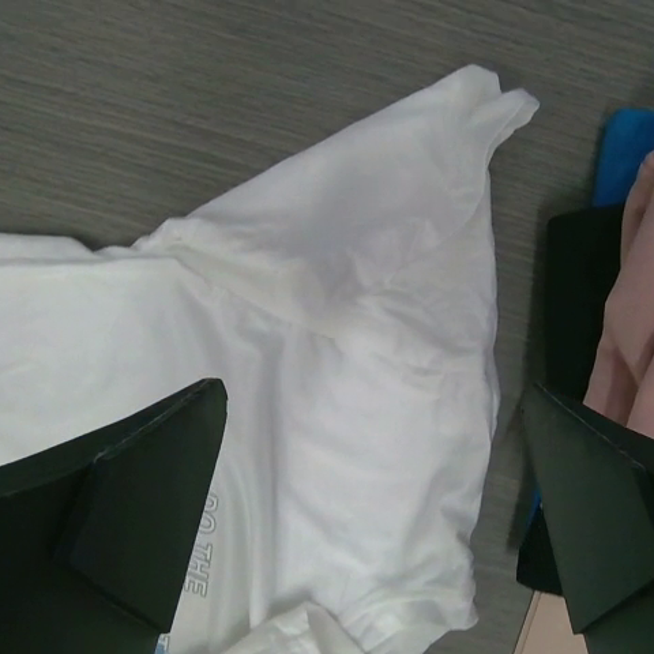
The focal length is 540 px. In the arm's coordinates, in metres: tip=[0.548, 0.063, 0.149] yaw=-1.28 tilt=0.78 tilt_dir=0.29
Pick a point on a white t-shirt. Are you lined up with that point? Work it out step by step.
White t-shirt: at (329, 286)
Where the gripper would land if lowered vertically: (374, 339)
Gap right in the picture ≈ -0.019 m
Gap up in the picture ≈ 0.028 m
Picture right, in the arm's axes = (cos(yaw), sin(yaw)) = (cos(-1.28), sin(-1.28)) = (0.287, -0.958)
Picture up, in the arm's axes = (-sin(yaw), cos(yaw)) = (0.958, 0.287)
Move = gap right × picture right + gap up × picture up = -0.019 × (0.287, -0.958) + 0.028 × (0.958, 0.287) = (0.021, 0.026) m
New position = tip + move = (0.548, 0.063) + (0.021, 0.026) = (0.569, 0.089) m
Distance to move = √(0.021² + 0.026²) = 0.033 m
Lined up (within 0.02 m)? 0.033 ≥ 0.02, so no
